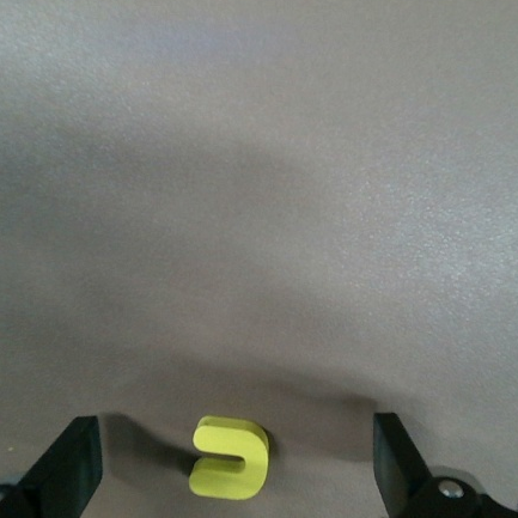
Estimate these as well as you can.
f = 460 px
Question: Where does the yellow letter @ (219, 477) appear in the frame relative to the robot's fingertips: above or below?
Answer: below

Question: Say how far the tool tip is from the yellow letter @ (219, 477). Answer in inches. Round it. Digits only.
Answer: 1

